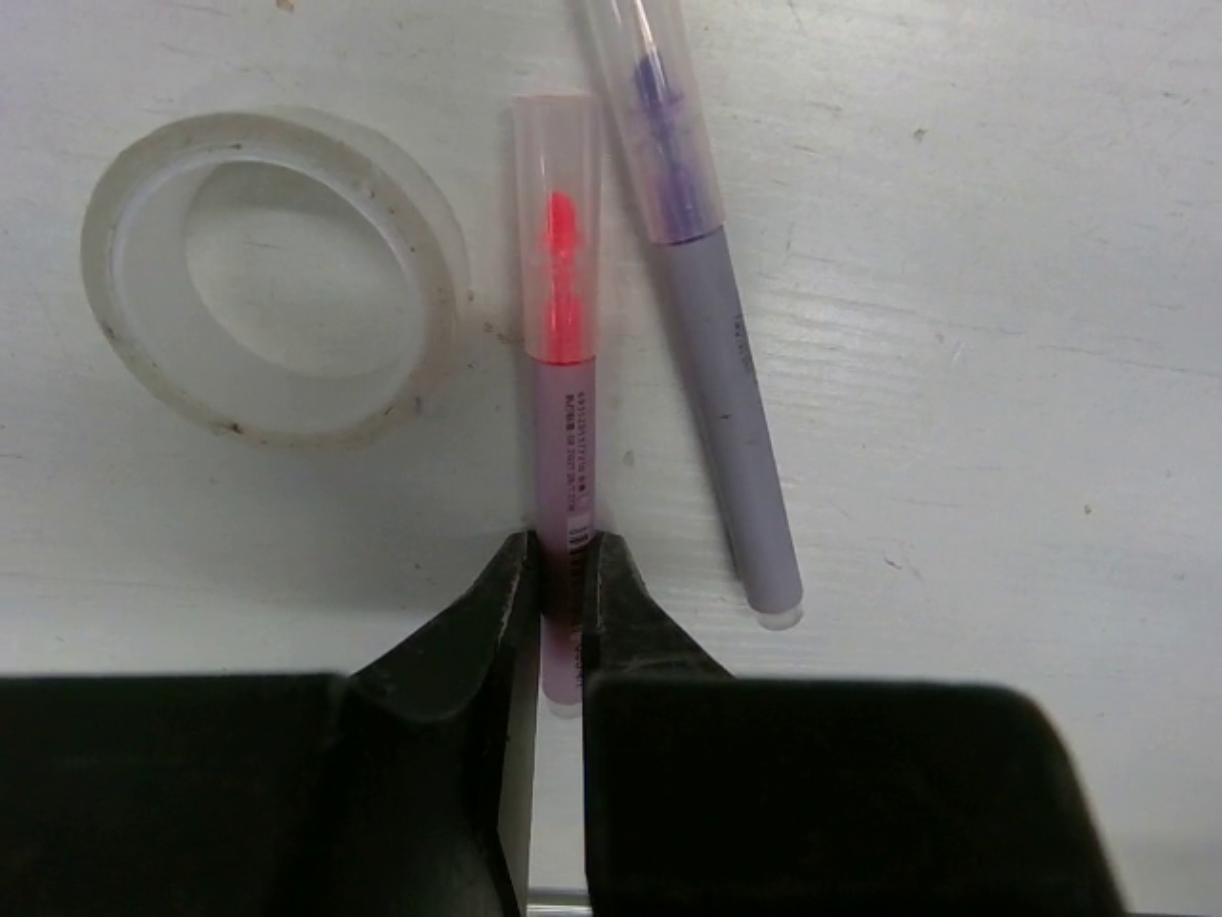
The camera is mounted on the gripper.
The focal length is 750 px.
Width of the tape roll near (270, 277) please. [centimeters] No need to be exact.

It measures about 6 cm.

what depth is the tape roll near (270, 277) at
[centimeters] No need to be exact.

12 cm, roughly.

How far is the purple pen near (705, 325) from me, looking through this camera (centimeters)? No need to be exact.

Maybe 12 cm.

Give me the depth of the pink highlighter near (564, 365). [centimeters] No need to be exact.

I'd say 12 cm.

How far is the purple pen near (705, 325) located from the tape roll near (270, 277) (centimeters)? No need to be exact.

7 cm

